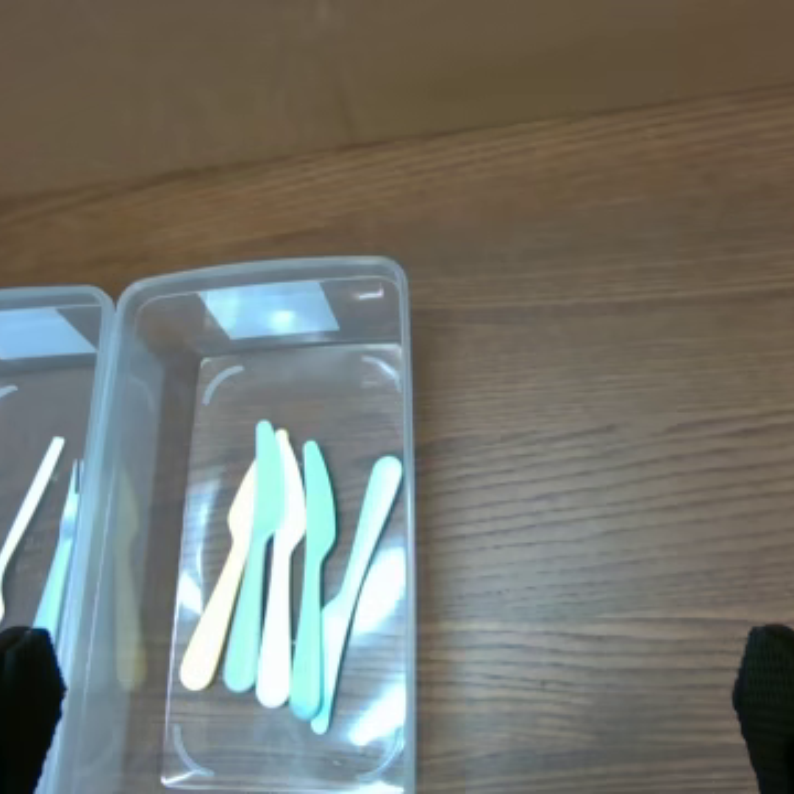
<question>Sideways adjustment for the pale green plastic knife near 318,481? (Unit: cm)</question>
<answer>Left 4.9 cm</answer>
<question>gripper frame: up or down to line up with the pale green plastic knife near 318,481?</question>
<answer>Down</answer>
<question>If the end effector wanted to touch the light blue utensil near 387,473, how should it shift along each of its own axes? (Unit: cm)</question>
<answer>Left 0.3 cm, down 17.4 cm and forward 33.9 cm</answer>
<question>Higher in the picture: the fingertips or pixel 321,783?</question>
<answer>The fingertips</answer>
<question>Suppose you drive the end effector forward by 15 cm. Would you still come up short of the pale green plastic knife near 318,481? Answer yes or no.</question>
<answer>Yes</answer>
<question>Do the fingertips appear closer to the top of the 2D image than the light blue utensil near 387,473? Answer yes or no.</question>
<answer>No</answer>
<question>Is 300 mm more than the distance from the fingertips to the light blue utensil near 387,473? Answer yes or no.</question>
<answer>No</answer>
